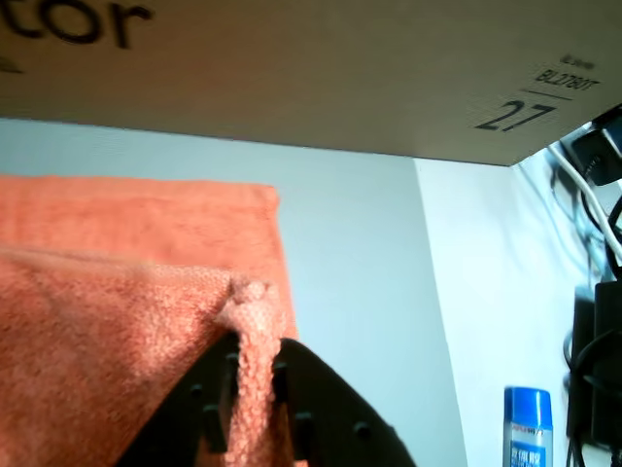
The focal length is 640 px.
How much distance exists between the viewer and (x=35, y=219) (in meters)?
0.146

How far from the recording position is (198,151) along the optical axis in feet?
0.585

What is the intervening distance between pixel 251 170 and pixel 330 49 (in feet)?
0.171

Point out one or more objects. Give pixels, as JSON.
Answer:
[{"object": "grey mat", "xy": [359, 292]}, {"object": "blanket", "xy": [145, 350]}]

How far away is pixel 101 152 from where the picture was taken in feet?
0.535

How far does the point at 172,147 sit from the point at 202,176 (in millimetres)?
12

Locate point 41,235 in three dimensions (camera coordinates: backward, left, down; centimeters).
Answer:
(-14.5, 6.8, 0.1)

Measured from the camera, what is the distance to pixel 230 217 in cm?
17.1

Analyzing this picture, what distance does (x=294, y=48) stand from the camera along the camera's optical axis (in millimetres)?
142

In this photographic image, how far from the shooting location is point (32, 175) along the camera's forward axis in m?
0.152

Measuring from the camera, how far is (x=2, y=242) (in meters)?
0.140

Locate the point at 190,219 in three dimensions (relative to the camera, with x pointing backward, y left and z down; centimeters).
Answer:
(-16.5, 3.7, -0.3)

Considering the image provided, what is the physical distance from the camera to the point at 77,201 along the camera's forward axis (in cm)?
15.3
